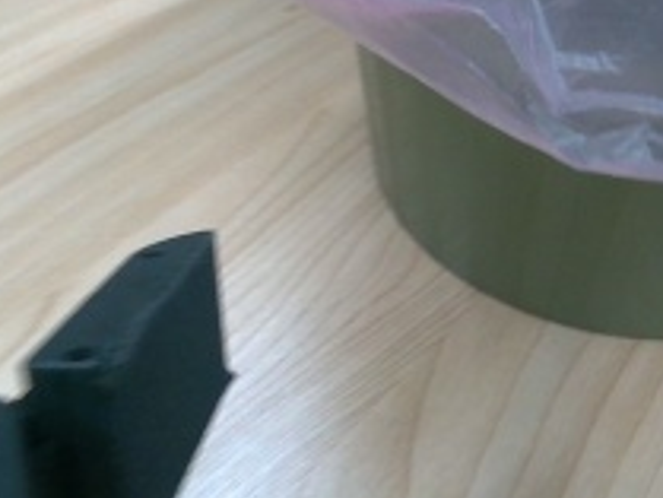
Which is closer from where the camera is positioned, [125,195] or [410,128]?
[410,128]

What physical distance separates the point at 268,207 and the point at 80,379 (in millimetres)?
157

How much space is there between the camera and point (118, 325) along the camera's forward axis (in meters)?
0.076

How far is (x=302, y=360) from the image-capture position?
18.2 cm

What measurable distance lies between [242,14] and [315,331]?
174 mm

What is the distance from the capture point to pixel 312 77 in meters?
0.269

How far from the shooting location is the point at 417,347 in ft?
0.598

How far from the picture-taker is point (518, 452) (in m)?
0.160

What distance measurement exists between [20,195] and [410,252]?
131 mm

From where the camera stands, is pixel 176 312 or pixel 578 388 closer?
pixel 176 312

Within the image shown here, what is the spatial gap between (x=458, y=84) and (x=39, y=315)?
141 mm

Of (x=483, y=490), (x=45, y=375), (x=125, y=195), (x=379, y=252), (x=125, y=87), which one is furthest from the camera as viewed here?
(x=125, y=87)

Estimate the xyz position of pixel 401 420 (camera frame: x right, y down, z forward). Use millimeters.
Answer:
(18, 42, 169)

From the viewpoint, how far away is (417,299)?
0.632 ft

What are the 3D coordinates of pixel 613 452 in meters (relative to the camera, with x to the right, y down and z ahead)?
(0.068, 0.049, 0.157)

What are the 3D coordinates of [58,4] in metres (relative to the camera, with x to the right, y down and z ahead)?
(-0.120, -0.109, 0.322)

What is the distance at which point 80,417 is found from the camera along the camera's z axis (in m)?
0.070

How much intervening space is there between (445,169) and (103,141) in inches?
5.38

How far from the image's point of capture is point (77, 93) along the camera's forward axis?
0.274m

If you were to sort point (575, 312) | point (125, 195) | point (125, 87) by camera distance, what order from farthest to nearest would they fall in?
1. point (125, 87)
2. point (125, 195)
3. point (575, 312)

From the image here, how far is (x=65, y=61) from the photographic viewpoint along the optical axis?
289 mm

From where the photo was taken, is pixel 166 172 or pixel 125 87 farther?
pixel 125 87

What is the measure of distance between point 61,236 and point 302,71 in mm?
110
